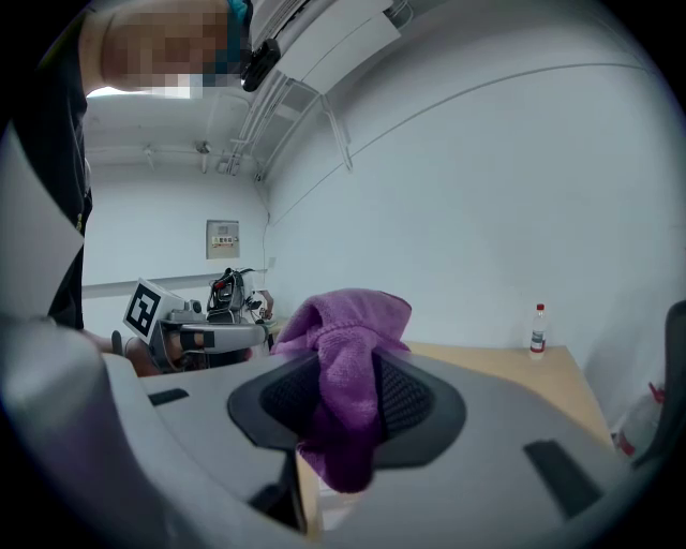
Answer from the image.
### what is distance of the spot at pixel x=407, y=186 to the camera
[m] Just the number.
0.859

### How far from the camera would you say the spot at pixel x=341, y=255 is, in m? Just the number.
1.311

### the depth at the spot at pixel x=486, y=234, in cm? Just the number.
60.6

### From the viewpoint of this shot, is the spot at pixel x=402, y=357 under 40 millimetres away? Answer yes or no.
no

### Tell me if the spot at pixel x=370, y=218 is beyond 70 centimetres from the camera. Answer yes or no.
yes

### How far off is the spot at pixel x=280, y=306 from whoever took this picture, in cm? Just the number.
229.0

